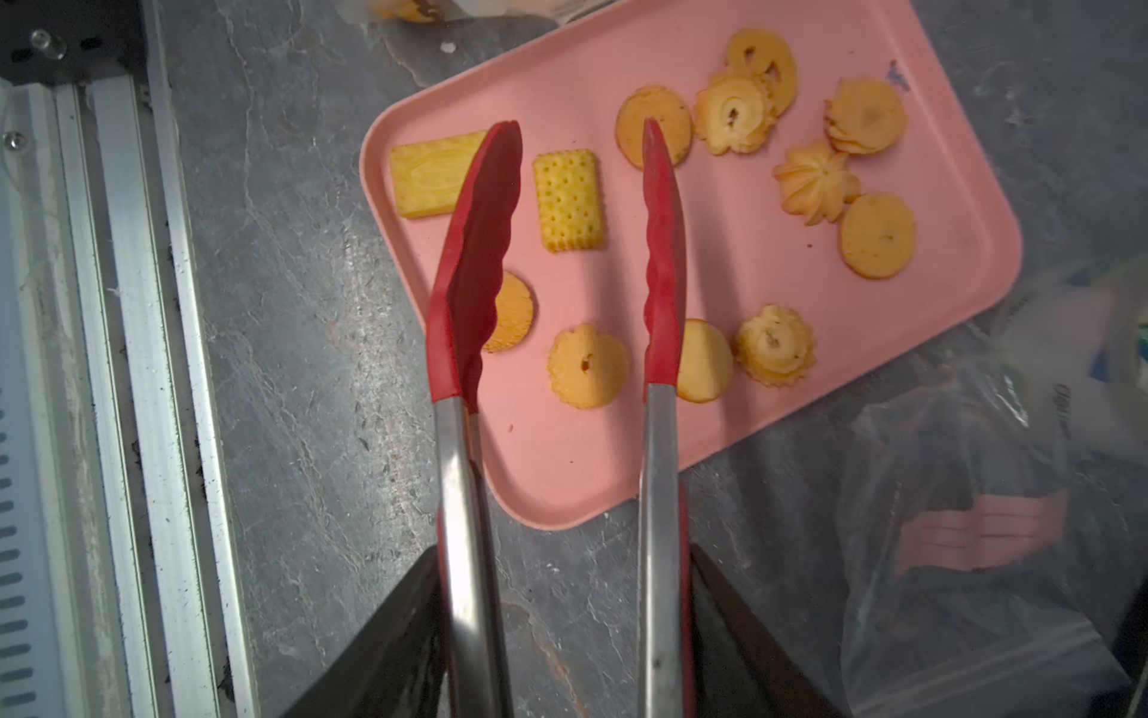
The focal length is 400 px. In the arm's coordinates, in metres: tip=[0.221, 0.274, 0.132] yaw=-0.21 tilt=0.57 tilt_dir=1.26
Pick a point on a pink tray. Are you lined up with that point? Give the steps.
Pink tray: pixel (559, 472)
Spot straight below the gripper: (553, 476)
Offset right in the image ≈ 0.004 m
Offset up in the image ≈ 0.002 m
Image right, in the arm's axes = (cos(yaw), sin(yaw)) = (cos(-0.21), sin(-0.21)) = (0.978, -0.208)
Image up, in the arm's axes = (-sin(yaw), cos(yaw)) = (0.208, 0.978)
Move = offset right · image right + offset up · image up = 0.004 · (0.978, -0.208) + 0.002 · (0.208, 0.978) = (0.004, 0.001) m
Target = tip + move = (0.221, 0.274) + (0.004, 0.001) = (0.225, 0.275) m
Distance to move = √(0.004² + 0.001²) = 0.004 m
Lined up (within 0.02 m)? 0.004 < 0.02, so yes
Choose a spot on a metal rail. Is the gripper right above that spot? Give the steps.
Metal rail: pixel (118, 373)
Spot straight below the gripper: (553, 476)
Offset right in the image ≈ -0.229 m
Offset up in the image ≈ 0.047 m
Image right, in the arm's axes = (cos(yaw), sin(yaw)) = (cos(-0.21), sin(-0.21)) = (0.978, -0.208)
Image up, in the arm's axes = (-sin(yaw), cos(yaw)) = (0.208, 0.978)
Move = offset right · image right + offset up · image up = -0.229 · (0.978, -0.208) + 0.047 · (0.208, 0.978) = (-0.214, 0.094) m
Target = tip + move = (0.221, 0.274) + (-0.214, 0.094) = (0.007, 0.368) m
Distance to move = √((-0.214)² + 0.094²) = 0.234 m
Lined up (within 0.02 m)? 0.234 ≥ 0.02, so no
